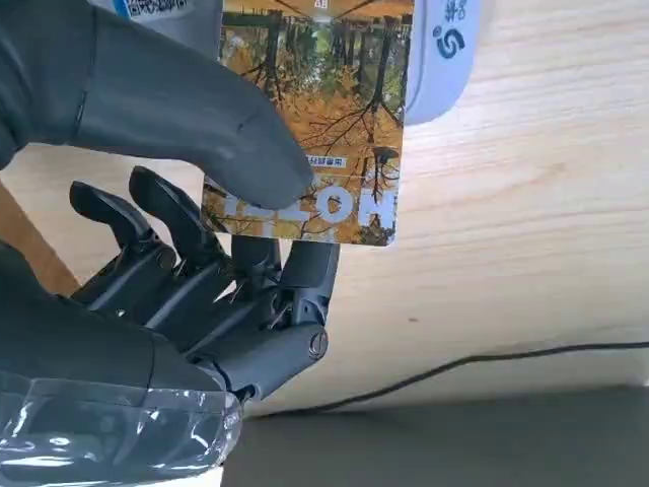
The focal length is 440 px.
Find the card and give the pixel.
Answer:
[325,111]

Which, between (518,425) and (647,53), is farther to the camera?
(518,425)

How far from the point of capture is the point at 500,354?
0.342 metres

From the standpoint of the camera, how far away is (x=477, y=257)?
0.267 metres

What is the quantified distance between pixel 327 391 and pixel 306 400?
2.2 cm

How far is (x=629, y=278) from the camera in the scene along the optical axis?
291 millimetres

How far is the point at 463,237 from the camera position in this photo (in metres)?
0.256

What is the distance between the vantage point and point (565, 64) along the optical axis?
191 millimetres

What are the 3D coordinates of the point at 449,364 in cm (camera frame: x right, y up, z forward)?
(9.6, -9.4, 34.5)

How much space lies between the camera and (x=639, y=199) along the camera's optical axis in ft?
0.806

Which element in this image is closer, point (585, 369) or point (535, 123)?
point (535, 123)

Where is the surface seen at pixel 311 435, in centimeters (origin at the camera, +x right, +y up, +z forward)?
(-1.1, -16.0, 36.3)

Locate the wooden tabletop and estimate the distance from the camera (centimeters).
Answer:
(554, 203), 24.2 centimeters

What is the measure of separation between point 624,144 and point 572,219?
0.047 m

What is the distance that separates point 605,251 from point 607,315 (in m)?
0.071

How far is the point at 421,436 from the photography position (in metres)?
0.351

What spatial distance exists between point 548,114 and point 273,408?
306mm

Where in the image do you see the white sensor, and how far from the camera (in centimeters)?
[447,46], 15.8 centimeters

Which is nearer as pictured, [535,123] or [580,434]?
[535,123]

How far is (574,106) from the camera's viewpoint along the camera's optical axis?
204 millimetres
